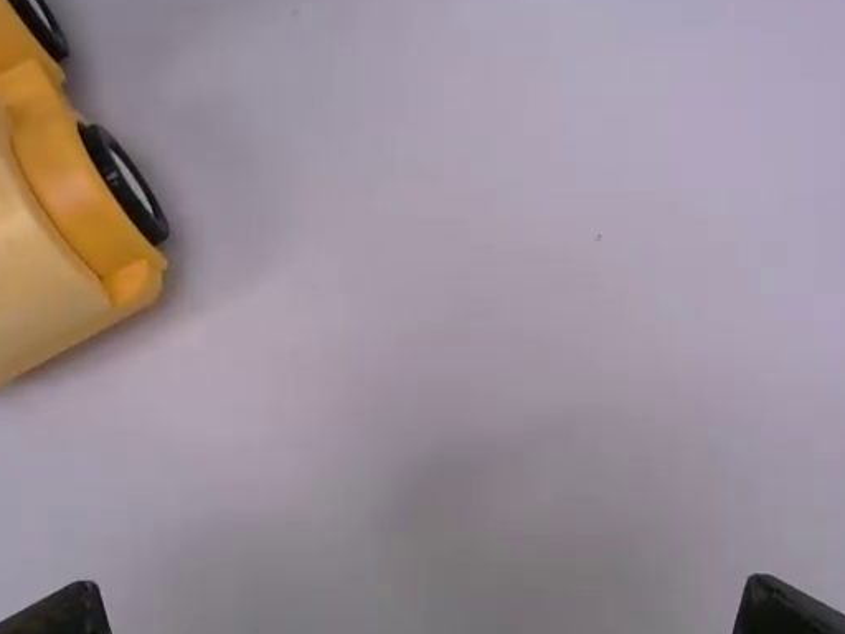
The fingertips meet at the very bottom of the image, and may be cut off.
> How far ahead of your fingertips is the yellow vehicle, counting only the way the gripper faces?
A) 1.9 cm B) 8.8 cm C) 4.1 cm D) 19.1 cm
C) 4.1 cm
